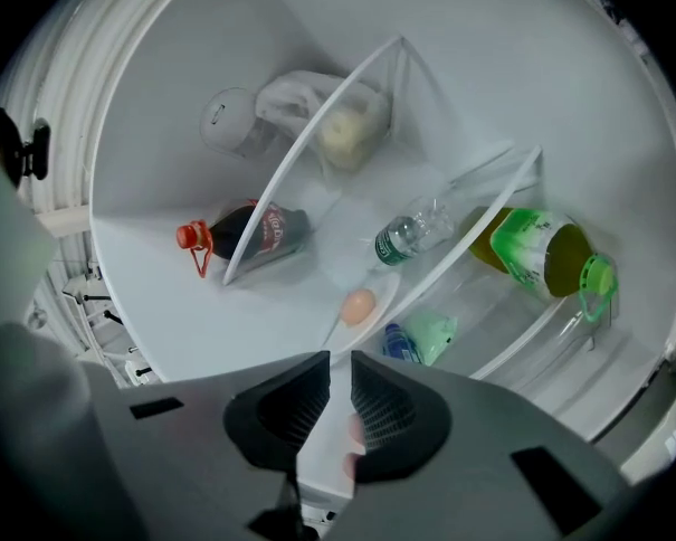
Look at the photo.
Taking depth into account, the red-capped dark bottle @ x=228, y=230 and the blue bottle @ x=400, y=342 are 36 cm apart.
The red-capped dark bottle @ x=228, y=230 lies at roughly 21 cm from the camera.
In this image, the depth of the blue bottle @ x=400, y=342 is roughly 31 cm.
Measured from the camera, the farther of the spot at pixel x=420, y=267 and the spot at pixel x=487, y=252 is the spot at pixel x=420, y=267.
